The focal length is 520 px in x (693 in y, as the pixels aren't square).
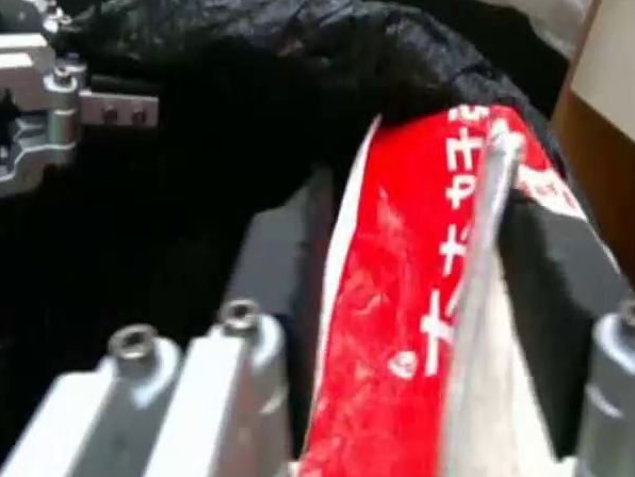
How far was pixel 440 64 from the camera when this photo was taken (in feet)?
0.624

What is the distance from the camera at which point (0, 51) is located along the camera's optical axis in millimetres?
176

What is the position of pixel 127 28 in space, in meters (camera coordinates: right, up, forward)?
(-0.071, 0.060, 0.203)

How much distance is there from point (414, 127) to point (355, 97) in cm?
3.1

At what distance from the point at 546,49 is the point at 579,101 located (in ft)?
0.372

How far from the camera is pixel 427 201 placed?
0.524 ft

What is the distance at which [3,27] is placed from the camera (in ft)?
0.685

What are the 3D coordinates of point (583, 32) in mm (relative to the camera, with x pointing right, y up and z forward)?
(355, 206, 649)

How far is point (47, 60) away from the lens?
0.185 m

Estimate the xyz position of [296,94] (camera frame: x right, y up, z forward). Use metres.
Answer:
(-0.008, 0.043, 0.207)

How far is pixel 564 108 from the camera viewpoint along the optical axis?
0.687 meters

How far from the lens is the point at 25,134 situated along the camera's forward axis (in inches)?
7.36

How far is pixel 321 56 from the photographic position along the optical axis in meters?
0.200

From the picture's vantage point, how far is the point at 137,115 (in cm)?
20.7

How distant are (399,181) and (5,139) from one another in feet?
0.440
